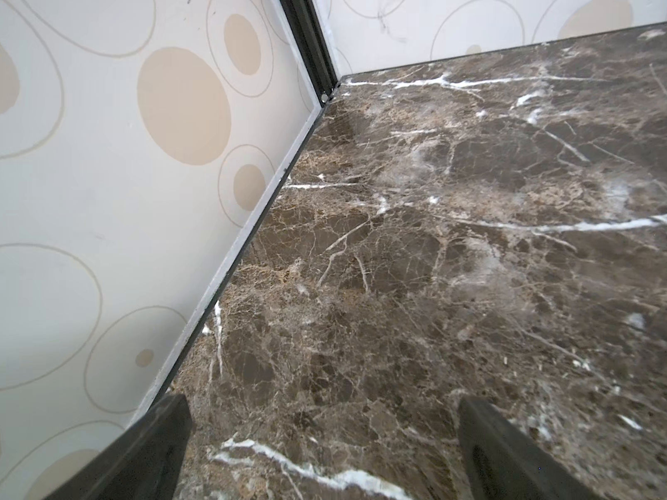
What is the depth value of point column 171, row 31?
Around 26.3 cm
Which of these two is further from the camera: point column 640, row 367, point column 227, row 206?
Point column 227, row 206
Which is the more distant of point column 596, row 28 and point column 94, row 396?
Point column 596, row 28
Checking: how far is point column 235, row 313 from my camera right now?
Around 25.3 cm
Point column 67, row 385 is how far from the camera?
Around 23.1 cm
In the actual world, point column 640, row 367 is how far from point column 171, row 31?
Around 41.8 cm
